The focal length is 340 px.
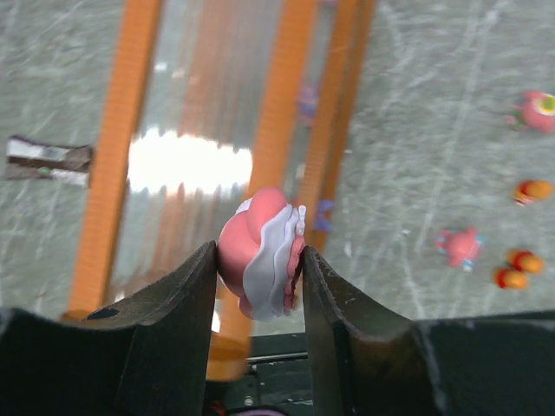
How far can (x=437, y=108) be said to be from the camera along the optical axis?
1.588ft

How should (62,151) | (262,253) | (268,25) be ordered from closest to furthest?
(262,253) < (268,25) < (62,151)

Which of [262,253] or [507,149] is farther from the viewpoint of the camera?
[507,149]

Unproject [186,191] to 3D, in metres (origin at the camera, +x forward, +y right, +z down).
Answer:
(0.197, -0.052, -0.011)

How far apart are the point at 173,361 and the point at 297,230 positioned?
7.4cm

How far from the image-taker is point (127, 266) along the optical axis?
0.200 meters

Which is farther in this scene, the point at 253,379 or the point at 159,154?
the point at 253,379

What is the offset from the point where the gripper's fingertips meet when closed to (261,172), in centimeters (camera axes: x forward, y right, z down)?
(4.2, -0.2, -3.9)

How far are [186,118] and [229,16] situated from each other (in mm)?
65

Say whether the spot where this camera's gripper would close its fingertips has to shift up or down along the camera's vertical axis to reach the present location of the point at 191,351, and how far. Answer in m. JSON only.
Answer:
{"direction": "down", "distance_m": 0.019}

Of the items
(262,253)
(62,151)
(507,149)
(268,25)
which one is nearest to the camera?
(262,253)

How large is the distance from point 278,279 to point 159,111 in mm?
125

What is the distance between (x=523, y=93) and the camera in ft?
1.595

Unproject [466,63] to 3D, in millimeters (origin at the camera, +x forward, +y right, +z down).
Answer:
(483, 273, -211)

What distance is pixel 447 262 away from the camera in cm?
49.2

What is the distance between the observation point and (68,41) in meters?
0.469

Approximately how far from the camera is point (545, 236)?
0.494 meters

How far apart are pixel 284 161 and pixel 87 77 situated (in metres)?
0.421

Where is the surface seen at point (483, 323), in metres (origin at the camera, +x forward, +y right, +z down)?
(0.033, 0.020, 0.011)

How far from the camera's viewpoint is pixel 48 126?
1.552ft

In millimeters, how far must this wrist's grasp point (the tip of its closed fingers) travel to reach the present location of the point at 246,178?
60

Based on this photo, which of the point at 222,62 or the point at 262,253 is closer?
the point at 262,253

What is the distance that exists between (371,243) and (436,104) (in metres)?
0.221

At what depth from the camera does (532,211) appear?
0.492m

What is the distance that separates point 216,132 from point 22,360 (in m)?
0.174

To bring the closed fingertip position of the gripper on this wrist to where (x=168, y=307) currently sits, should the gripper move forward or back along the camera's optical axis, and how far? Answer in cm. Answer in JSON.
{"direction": "back", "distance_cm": 7.1}

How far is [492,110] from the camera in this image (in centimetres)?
48.6
